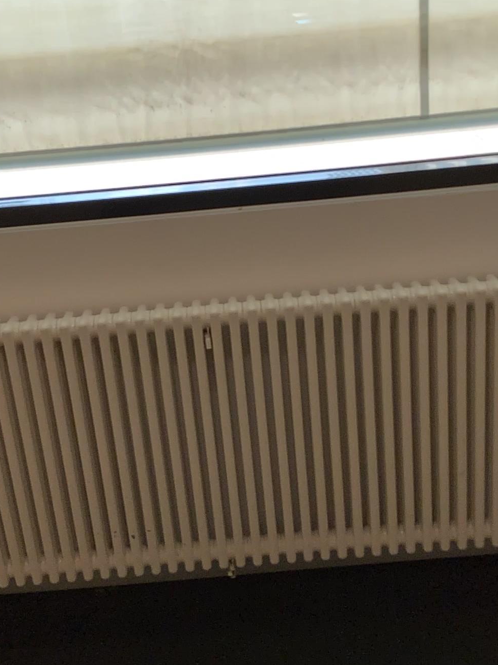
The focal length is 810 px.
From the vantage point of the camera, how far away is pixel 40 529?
219 cm

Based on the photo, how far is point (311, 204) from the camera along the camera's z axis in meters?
1.96

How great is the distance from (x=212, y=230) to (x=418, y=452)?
0.77 meters

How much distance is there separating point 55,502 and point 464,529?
107 cm

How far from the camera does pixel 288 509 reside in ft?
7.13

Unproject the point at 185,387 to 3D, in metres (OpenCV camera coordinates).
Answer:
(-0.16, 0.14, 2.03)

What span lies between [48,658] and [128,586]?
0.96 feet

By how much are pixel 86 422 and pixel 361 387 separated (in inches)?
27.6

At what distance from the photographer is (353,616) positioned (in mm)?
2170

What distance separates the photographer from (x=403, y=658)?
2.03m

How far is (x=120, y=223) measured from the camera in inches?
77.9

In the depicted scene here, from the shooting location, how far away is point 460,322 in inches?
77.1

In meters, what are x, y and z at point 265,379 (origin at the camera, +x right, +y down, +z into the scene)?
(0.04, 0.12, 2.08)

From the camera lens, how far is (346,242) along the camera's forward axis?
1.97 metres

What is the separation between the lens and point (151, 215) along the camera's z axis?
1.98 meters

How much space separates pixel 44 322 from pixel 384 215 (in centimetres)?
86

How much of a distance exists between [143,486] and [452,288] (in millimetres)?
943

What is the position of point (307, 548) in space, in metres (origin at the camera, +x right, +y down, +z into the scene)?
(0.16, 0.57, 2.20)
